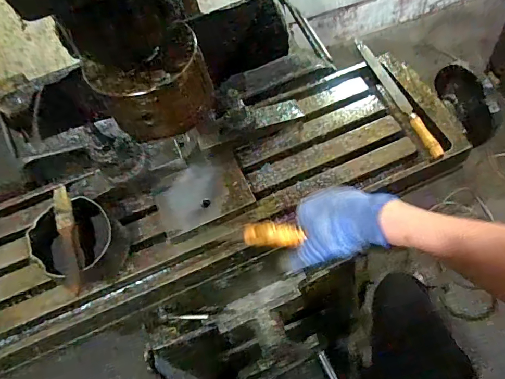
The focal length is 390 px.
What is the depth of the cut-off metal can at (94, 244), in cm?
51.5
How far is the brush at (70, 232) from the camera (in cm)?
48.3
